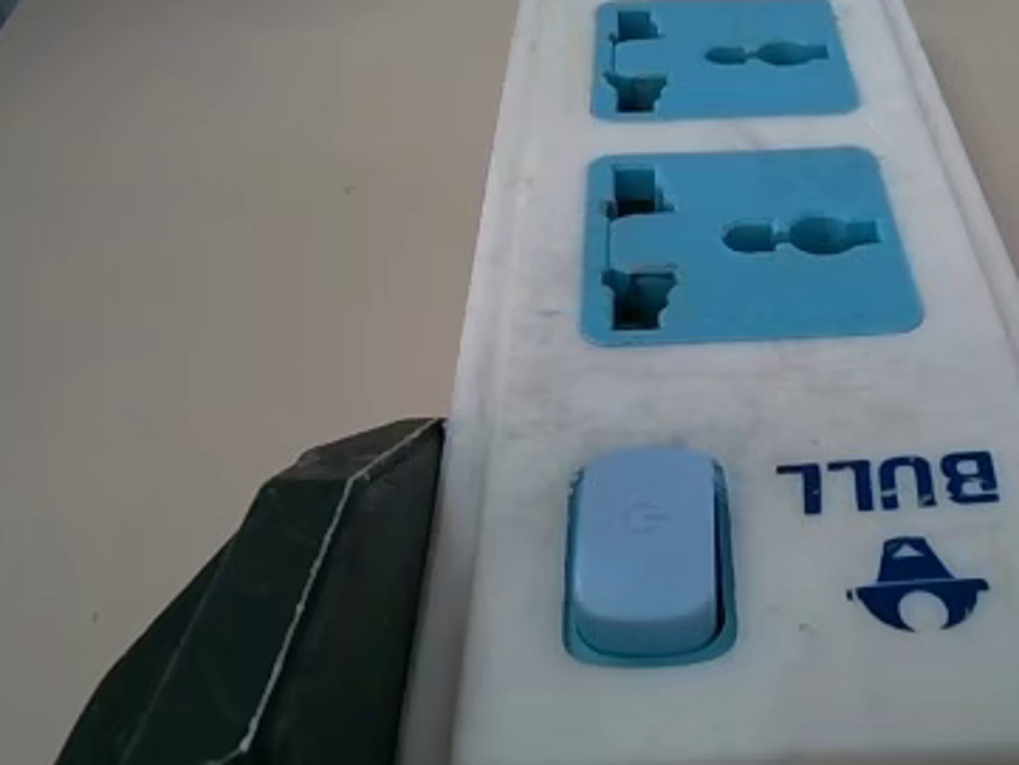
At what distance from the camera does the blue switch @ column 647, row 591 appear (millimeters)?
77
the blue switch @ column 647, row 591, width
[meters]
0.011
